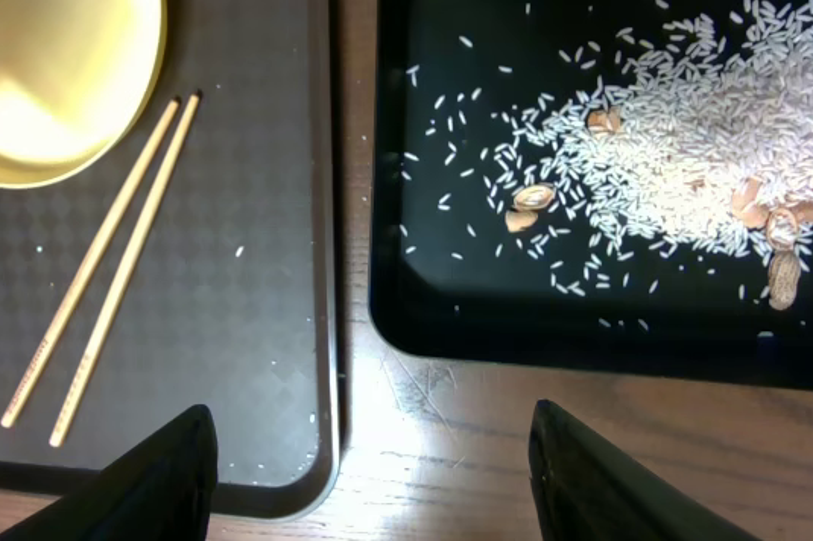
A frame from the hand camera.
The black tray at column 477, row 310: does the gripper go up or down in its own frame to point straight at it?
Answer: down
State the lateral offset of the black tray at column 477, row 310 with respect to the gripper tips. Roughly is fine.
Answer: right: 0.06 m
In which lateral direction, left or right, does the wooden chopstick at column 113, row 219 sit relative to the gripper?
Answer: left
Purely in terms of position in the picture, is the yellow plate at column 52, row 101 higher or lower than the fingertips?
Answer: higher
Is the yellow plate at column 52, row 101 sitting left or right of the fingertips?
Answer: left
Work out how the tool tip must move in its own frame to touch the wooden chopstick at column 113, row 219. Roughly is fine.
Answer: left: 0.15 m, down: 0.02 m, forward: 0.20 m
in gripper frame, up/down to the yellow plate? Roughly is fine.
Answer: up: 0.04 m
